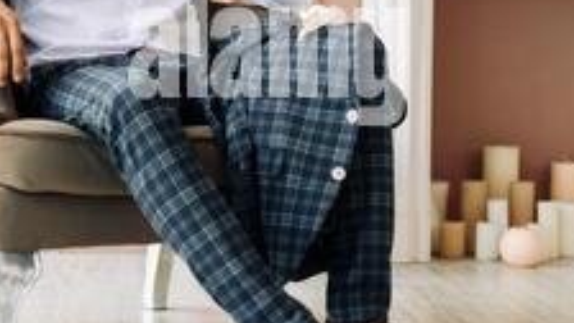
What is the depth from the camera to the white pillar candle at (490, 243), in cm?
357.2
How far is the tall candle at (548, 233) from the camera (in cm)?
362.5
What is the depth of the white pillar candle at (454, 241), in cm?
360.4
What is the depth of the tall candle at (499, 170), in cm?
370.7
